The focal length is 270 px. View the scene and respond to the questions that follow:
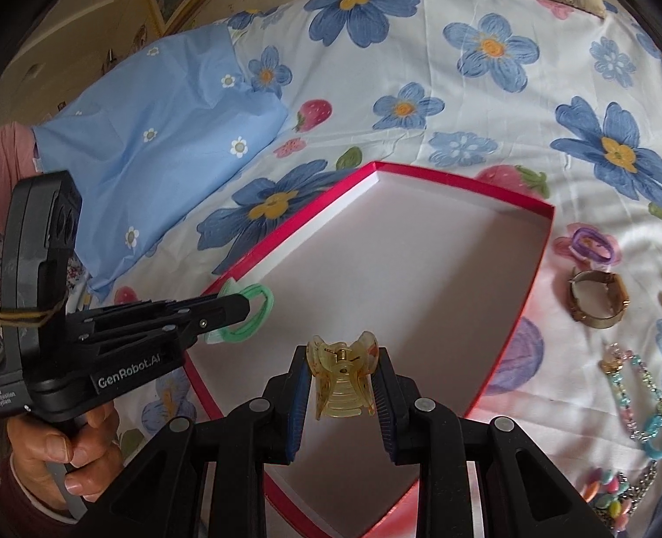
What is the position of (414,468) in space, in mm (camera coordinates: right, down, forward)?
(42, 101, 105)

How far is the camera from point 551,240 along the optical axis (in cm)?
19.7

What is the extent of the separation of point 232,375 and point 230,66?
0.863 meters

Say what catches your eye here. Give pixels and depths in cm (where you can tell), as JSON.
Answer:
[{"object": "bangle", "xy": [598, 300]}, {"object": "box", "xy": [450, 283], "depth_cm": 18.6}]

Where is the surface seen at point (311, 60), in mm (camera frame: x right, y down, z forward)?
(-52, -505, 506)

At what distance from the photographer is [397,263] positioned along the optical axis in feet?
0.711

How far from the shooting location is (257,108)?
23.25 inches

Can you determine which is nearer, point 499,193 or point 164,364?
point 164,364

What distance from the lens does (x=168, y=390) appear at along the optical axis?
220 millimetres

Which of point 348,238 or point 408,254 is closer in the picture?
point 408,254

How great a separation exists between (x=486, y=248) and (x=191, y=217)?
0.512 m

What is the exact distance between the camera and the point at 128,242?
44.3 centimetres

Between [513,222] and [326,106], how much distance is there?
53.2 cm

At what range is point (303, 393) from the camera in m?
0.089

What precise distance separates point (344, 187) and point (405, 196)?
6.8 centimetres

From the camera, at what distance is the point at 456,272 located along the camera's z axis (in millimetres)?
191

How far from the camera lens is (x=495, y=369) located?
0.355ft

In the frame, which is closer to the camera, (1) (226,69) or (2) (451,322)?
(2) (451,322)
